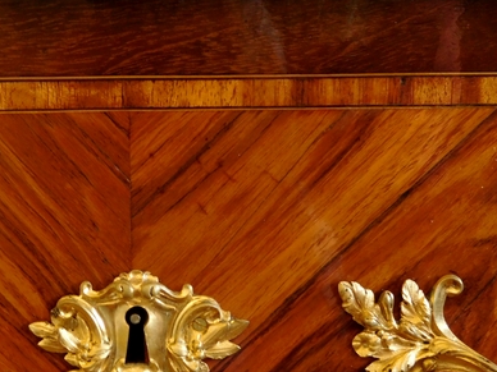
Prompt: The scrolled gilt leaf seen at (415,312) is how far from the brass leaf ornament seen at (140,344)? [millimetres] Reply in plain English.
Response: About 107mm, straight-line.

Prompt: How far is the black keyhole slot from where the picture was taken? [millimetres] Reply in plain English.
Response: About 487mm.

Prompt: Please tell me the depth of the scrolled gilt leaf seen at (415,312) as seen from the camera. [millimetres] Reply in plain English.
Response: Estimated at 477mm.

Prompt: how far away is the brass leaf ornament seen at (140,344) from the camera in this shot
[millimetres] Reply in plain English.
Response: Depth: 489mm.

